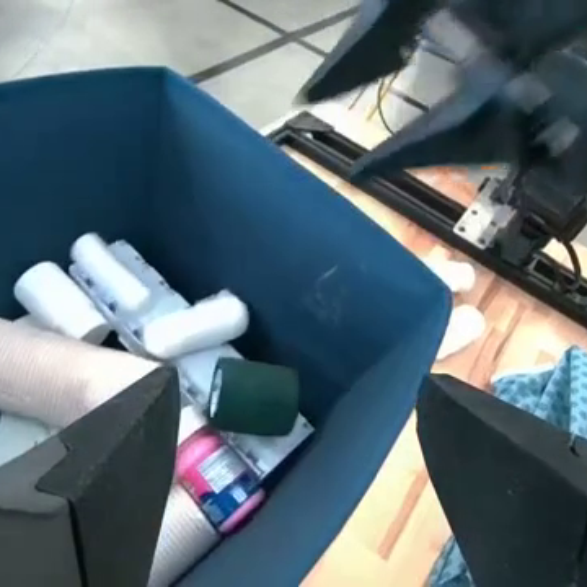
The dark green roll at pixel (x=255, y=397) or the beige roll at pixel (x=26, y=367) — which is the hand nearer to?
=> closer: the dark green roll
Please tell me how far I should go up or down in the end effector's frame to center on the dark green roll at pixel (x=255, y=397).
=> down by 0.128 m
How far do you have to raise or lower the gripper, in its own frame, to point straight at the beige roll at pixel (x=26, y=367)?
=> down by 0.108 m
